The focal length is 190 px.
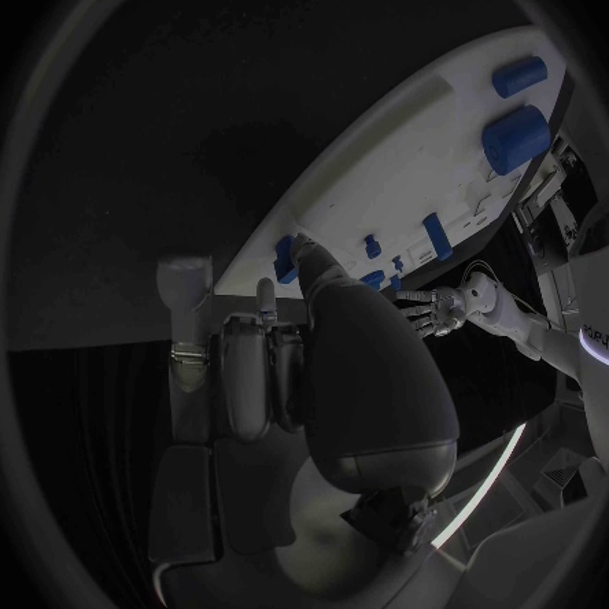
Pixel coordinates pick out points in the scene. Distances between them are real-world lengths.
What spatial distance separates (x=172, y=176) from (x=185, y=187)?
1.0 cm

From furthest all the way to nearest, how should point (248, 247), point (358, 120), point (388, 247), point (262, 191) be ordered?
point (388, 247)
point (248, 247)
point (262, 191)
point (358, 120)

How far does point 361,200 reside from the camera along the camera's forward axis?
112 mm

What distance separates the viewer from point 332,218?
0.119 meters

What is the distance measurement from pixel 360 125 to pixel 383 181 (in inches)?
1.29

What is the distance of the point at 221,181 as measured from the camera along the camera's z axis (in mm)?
92

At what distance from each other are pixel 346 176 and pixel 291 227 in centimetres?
5.5

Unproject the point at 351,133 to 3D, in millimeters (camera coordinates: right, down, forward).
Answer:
(26, -76, 83)

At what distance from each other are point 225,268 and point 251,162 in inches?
3.59

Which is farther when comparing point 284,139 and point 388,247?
point 388,247

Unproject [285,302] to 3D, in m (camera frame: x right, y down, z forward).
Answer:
(-0.029, -0.003, 0.291)

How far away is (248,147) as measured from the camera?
8.1 cm

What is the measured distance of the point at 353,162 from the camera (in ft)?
0.283

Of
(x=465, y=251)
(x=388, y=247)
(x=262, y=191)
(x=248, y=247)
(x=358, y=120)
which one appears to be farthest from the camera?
(x=465, y=251)

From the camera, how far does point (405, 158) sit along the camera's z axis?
87mm

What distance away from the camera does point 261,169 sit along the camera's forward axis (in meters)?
0.095

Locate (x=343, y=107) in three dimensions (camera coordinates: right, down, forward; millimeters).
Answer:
(20, -84, 76)

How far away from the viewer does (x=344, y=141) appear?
0.086m

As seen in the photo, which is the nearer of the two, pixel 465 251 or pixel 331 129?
pixel 331 129

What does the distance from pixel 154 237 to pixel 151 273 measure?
0.038 meters

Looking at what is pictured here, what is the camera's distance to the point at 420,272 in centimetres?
44.4

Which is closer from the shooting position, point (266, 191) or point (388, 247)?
point (266, 191)

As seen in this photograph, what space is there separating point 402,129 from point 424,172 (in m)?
0.045
